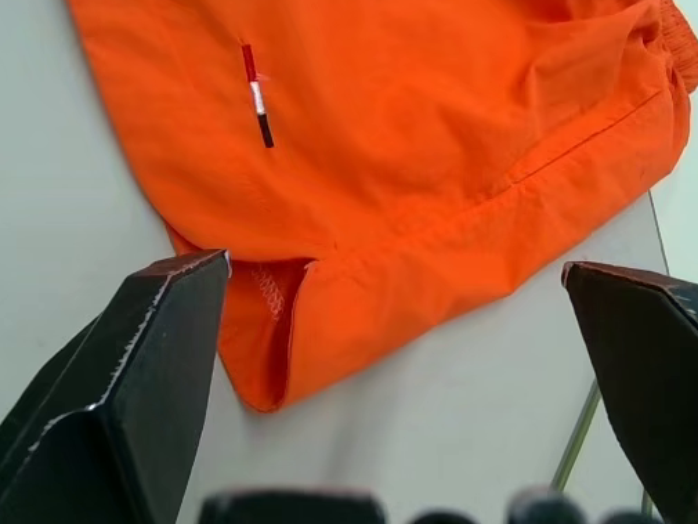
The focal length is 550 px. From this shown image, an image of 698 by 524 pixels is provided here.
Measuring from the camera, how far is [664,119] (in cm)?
27.2

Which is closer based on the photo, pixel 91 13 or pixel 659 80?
pixel 91 13

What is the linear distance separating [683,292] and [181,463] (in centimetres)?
7.1

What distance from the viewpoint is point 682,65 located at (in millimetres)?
292

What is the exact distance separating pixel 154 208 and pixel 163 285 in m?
0.098

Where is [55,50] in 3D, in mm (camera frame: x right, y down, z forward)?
(-86, -62, 159)

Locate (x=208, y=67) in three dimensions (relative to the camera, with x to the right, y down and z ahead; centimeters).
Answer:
(-4.5, -6.2, 17.2)

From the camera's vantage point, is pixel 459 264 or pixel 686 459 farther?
pixel 459 264

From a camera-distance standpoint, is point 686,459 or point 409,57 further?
point 409,57

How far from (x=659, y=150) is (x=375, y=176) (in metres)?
0.172

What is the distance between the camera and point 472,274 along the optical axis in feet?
0.672

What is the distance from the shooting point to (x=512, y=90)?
22.8 cm

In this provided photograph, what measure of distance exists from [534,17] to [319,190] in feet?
0.481

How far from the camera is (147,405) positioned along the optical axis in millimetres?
64

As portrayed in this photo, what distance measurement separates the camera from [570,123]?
0.808 feet

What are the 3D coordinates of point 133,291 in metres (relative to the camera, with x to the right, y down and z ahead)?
(-0.028, 0.004, 0.073)

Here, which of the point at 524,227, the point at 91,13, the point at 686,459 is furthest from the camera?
the point at 524,227

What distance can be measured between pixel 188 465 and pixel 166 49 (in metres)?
0.133

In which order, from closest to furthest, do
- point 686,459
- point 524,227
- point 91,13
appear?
point 686,459, point 91,13, point 524,227

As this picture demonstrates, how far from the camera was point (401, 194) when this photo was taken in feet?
0.648

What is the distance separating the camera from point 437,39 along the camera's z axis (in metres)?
0.215

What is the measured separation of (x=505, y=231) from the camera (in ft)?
0.716

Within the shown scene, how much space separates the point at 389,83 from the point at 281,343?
10.4 centimetres
